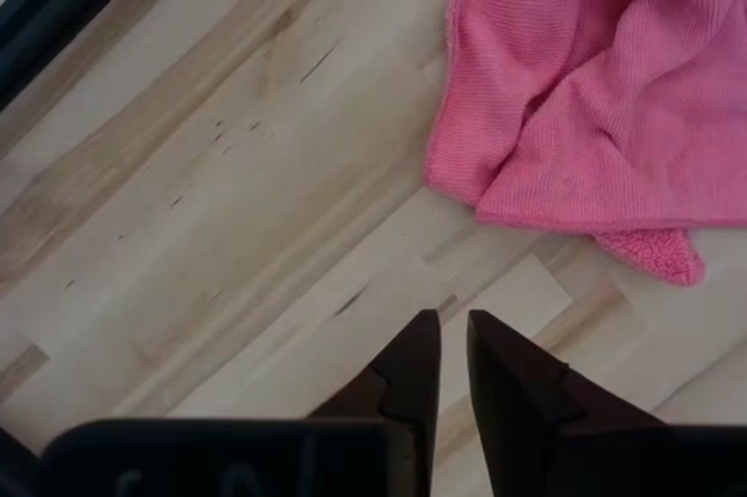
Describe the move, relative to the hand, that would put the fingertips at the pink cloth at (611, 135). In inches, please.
3.5 to the right, 1.4 up, 5.7 forward
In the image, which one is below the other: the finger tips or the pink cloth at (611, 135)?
the finger tips
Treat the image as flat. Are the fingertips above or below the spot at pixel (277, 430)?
above
